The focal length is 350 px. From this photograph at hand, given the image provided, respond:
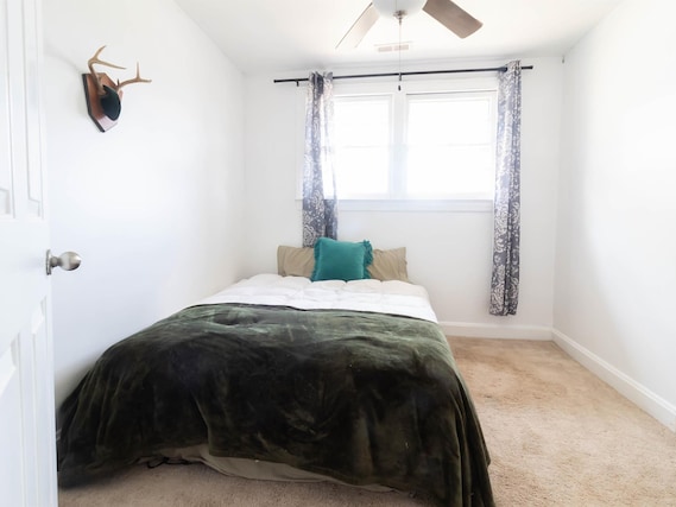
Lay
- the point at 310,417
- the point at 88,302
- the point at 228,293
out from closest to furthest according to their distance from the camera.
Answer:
1. the point at 310,417
2. the point at 88,302
3. the point at 228,293

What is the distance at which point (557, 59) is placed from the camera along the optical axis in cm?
312

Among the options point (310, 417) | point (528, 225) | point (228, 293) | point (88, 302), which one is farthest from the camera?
point (528, 225)

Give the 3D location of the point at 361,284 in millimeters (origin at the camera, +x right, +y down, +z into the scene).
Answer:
(190, 252, 2826)

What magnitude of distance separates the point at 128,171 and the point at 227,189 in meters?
1.33

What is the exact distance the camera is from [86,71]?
5.29 feet

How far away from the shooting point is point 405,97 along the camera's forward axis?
334 centimetres

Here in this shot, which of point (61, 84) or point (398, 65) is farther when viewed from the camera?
point (398, 65)

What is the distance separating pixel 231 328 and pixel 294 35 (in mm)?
2420

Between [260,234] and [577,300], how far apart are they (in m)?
2.92

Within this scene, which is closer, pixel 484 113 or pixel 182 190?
pixel 182 190

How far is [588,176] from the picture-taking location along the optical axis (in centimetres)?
270

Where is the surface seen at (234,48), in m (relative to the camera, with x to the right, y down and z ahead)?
(-0.90, -1.79, 3.00)

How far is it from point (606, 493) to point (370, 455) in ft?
3.25

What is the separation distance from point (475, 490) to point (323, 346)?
0.76 meters

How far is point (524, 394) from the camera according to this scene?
7.27 ft

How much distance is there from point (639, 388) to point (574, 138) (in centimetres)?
197

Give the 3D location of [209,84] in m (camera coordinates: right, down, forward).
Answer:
(-1.06, -1.39, 2.84)

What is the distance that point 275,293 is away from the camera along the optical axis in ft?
7.99

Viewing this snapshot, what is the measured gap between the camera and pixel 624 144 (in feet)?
7.48

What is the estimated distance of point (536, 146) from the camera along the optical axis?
3201mm

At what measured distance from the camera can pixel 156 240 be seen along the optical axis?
2.16 meters
